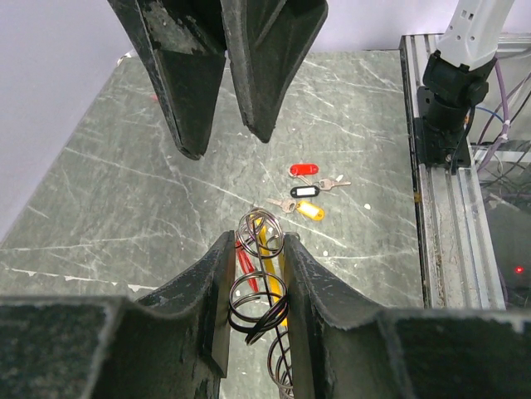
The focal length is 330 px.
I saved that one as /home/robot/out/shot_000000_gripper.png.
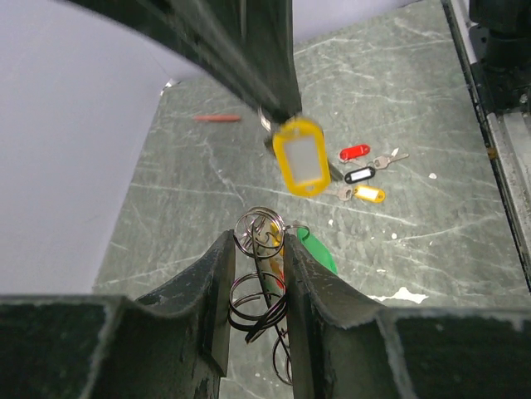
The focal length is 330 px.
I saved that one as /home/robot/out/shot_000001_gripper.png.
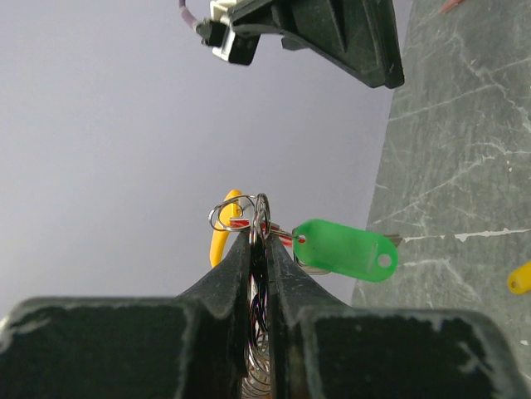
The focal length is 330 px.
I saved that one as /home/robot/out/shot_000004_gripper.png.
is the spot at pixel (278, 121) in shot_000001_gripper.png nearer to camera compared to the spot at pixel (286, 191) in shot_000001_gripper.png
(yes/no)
yes

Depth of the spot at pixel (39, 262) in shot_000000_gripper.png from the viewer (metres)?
around 0.550 m

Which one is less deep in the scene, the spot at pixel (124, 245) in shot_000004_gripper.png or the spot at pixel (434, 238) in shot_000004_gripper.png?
the spot at pixel (434, 238) in shot_000004_gripper.png

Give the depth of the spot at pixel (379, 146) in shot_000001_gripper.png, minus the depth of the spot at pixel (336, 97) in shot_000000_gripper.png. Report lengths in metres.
-0.144 m

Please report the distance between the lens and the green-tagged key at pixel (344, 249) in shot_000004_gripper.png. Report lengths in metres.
around 0.163 m

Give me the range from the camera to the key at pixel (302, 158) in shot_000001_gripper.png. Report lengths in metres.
around 0.143 m

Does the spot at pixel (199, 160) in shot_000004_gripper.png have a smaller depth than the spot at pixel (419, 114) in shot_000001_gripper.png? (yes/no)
no

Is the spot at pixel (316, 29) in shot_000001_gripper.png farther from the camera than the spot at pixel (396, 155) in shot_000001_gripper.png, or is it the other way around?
the spot at pixel (316, 29) in shot_000001_gripper.png

